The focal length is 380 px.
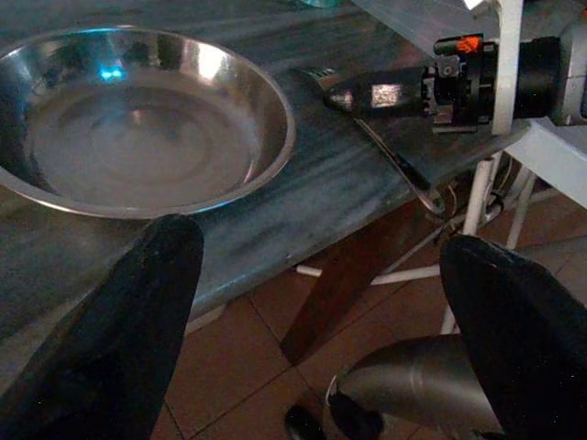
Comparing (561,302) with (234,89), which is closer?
(561,302)

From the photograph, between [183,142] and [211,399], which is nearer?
[183,142]

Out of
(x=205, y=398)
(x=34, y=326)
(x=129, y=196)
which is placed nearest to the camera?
(x=34, y=326)

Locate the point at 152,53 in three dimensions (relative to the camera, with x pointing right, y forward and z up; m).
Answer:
(-0.091, 0.237, 0.105)

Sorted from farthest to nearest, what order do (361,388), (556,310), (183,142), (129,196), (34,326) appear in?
(361,388), (183,142), (129,196), (34,326), (556,310)

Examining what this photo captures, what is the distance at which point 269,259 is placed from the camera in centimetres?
18.5

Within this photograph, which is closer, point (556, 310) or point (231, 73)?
point (556, 310)

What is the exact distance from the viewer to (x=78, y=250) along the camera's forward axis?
6.50 inches

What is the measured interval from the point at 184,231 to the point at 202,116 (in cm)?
16.7

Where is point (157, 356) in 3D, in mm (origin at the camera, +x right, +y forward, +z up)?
(-26, 70, -26)

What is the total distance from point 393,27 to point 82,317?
1.477 ft

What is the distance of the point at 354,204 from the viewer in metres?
0.222

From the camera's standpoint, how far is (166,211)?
0.157 m

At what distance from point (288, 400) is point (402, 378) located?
457 mm

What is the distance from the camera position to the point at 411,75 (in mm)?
244

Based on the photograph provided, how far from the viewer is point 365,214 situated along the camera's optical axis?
0.721 feet

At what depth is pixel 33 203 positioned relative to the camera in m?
0.176

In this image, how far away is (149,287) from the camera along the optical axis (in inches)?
2.64

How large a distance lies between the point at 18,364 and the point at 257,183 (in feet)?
0.382

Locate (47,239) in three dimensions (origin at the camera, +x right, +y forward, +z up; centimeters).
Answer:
(-11.1, 16.5, -1.0)

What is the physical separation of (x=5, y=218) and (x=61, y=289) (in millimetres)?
47

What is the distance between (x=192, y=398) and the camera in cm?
76.3

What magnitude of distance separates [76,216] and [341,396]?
1.757 feet
